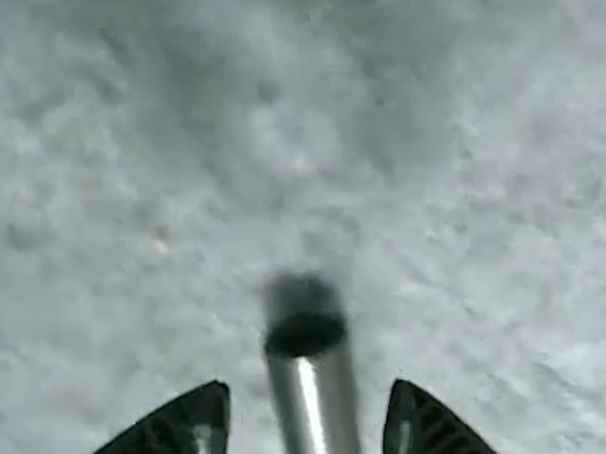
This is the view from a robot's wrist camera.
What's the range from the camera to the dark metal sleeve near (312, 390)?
About 16.1 cm

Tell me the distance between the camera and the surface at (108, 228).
About 16.5 cm

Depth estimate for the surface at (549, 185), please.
About 15.5 cm

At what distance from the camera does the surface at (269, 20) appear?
About 14.5 cm

